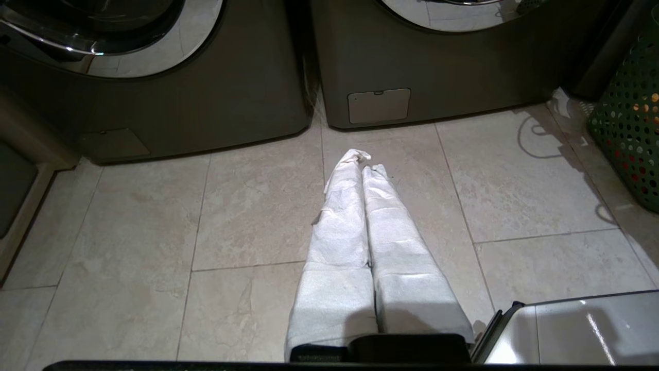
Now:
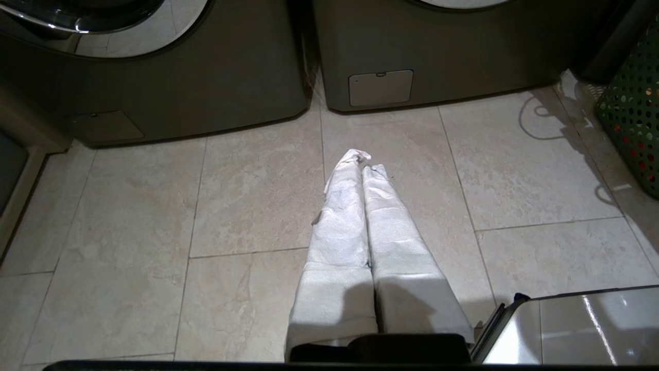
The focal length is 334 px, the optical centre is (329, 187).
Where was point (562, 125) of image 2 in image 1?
[559, 144]
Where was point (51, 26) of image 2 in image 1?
[69, 49]
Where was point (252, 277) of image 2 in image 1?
[253, 290]
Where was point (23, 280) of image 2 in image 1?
[27, 294]
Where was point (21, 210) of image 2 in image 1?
[28, 225]
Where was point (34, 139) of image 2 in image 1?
[44, 156]
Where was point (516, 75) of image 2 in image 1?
[509, 93]
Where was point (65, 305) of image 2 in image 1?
[67, 319]
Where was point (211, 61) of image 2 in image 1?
[217, 80]
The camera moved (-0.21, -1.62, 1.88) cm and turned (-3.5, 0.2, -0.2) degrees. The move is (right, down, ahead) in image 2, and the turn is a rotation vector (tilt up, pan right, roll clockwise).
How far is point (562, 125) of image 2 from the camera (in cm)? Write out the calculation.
Match in image 1: (559, 144)
Lens distortion: small
Without the rotation = (559, 144) rotated by (3.5, -0.2, 0.2) degrees = (560, 124)
Parallax in x = 560 - 562 = -2 px, too small to triangulate
Estimated depth ≈ 88.0 cm
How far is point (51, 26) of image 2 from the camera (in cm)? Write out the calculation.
Match in image 1: (69, 49)
Lens distortion: small
Without the rotation = (69, 49) rotated by (3.5, -0.2, 0.2) degrees = (60, 23)
Parallax in x = 60 - 51 = 9 px, too small to triangulate
Estimated depth ≈ 62.9 cm
